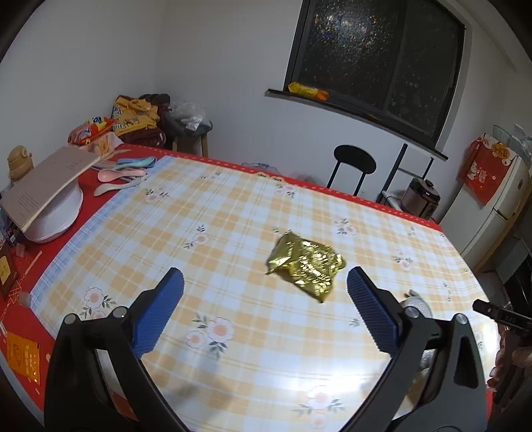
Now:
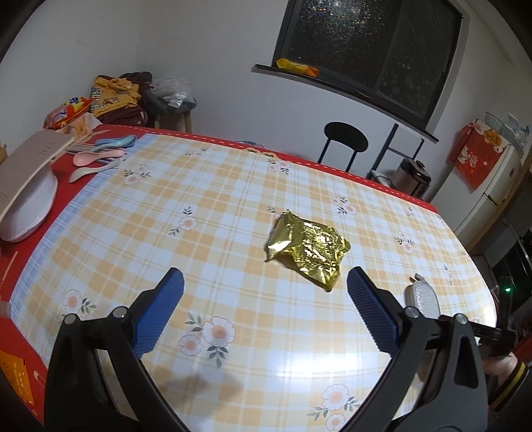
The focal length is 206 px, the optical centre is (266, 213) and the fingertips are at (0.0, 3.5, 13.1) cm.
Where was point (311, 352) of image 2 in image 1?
[301, 354]
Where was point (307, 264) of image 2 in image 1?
[302, 278]
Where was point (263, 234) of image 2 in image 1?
[266, 251]
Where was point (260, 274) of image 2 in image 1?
[260, 285]
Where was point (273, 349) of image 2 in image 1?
[266, 348]
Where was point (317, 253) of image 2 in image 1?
[313, 268]
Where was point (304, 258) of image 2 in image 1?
[300, 272]
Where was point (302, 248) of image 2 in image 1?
[299, 264]
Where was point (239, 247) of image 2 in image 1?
[244, 261]
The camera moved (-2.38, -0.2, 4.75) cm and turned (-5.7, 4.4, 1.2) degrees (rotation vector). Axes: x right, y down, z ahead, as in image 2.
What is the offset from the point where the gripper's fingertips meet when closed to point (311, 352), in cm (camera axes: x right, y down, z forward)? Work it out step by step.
Match in image 1: (301, 354)
Lens distortion: noticeable, but triangulation still works here
With the camera's turn undone = (301, 354) rotated by (5.7, -4.4, -1.2) degrees = (286, 324)
Parallax in y = 324 − 352 = -28 px
Pixels from centre = 324 − 213 = 111 px
Depth = (focal length × move down − pixels from centre × move ahead) / parallax = (206 × (-0.2) − 111 × 4.75) / (-28) = (-41.2 − 527.25) / (-28) = -568.45 / (-28) = 20.3 cm
Right of the camera ≈ 5.5 cm
Down from the camera ≈ 16.9 cm
From the fingertips = (right, down, depth) − fingertips = (5.5, 16.9, 20.3) − (0.0, 3.5, 13.1) = (5.5, 13.4, 7.2) cm
Is that point where the fingertips would close? no
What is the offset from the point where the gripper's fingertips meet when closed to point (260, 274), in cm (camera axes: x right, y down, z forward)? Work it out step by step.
Match in image 1: (260, 285)
Lens distortion: small
With the camera's turn undone = (260, 285) rotated by (5.7, -4.4, -1.2) degrees = (246, 263)
Parallax in x = 246 − 260 = -14 px
Pixels from centre = 246 − 266 = -20 px
Depth = (focal length × move right − pixels from centre × move ahead) / parallax = (206 × (-2.38) − (-20) × 4.75) / (-14) = (-490.28 − (-95)) / (-14) = -395.28 / (-14) = 28.2 cm
Right of the camera ≈ -0.8 cm
Down from the camera ≈ 8.7 cm
From the fingertips = (right, down, depth) − fingertips = (-0.8, 8.7, 28.2) − (0.0, 3.5, 13.1) = (-0.8, 5.2, 15.1) cm
Is that point where the fingertips would close? no
